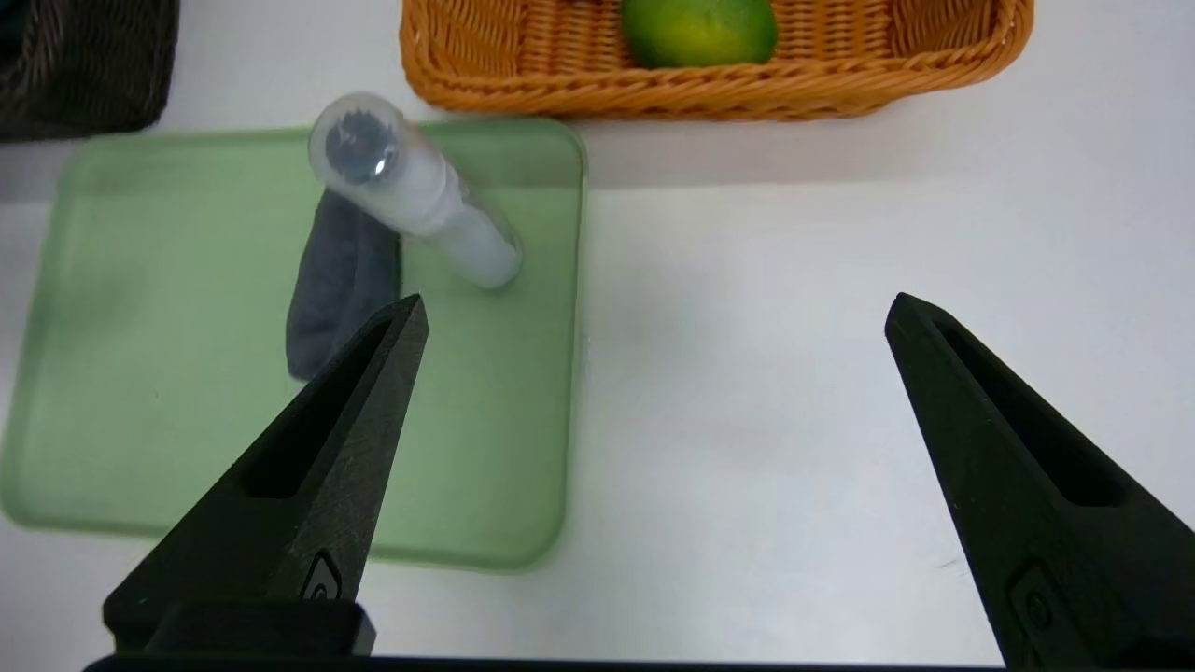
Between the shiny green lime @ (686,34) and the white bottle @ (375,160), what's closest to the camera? the white bottle
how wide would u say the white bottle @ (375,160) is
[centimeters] 3.8 centimeters
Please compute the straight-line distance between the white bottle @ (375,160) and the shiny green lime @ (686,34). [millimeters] 174 millimeters
